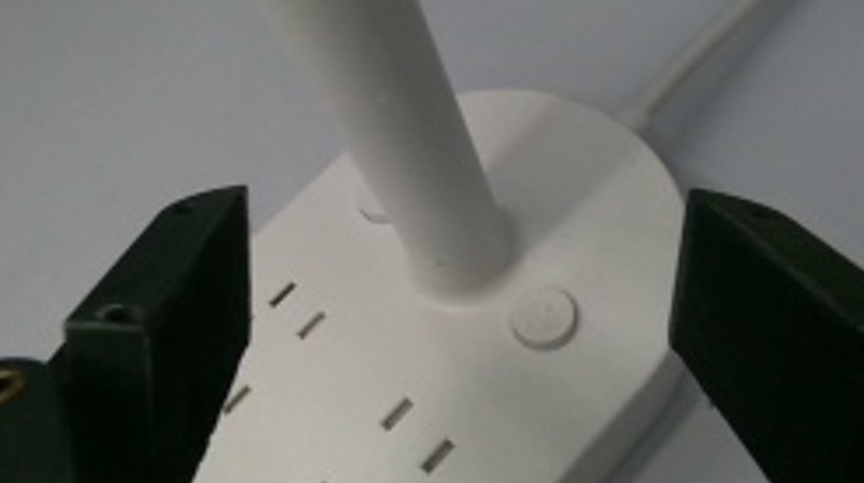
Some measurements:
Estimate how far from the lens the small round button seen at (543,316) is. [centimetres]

16.3cm.

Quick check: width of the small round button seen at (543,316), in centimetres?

1.3cm.

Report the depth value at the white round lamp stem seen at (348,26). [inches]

4.3in.

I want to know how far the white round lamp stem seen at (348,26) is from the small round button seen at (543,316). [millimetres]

85mm.

